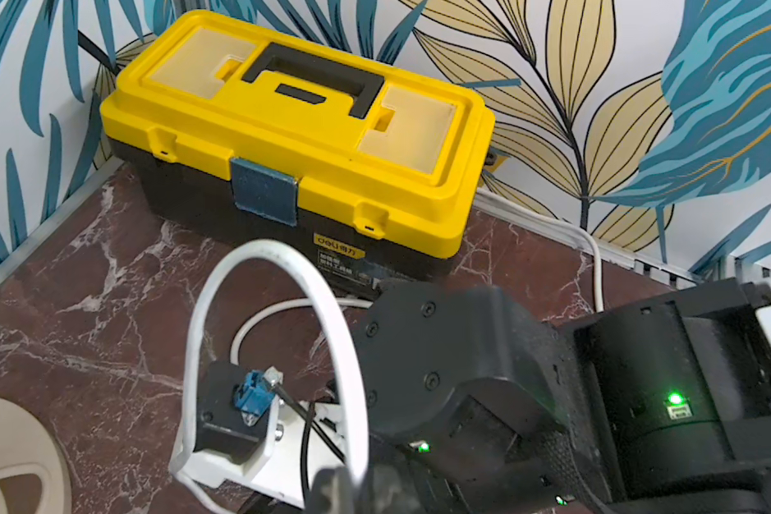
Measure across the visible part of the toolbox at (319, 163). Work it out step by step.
Physical size ≈ 35.2 cm
Opposite edges: (105, 99), (469, 209)
Size in the image = √((469 - 105)² + (209 - 99)²) = 380 px
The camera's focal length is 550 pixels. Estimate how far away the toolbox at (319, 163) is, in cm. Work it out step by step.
Depth = focal length × physical size / size in the image = 550 × 35.2 / 380 = 50.9 cm
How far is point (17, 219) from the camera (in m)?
0.618
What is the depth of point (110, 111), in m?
0.523
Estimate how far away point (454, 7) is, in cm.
60.0
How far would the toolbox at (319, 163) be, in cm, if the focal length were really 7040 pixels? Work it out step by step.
Depth = focal length × physical size / size in the image = 7040 × 35.2 / 380 = 652.1 cm
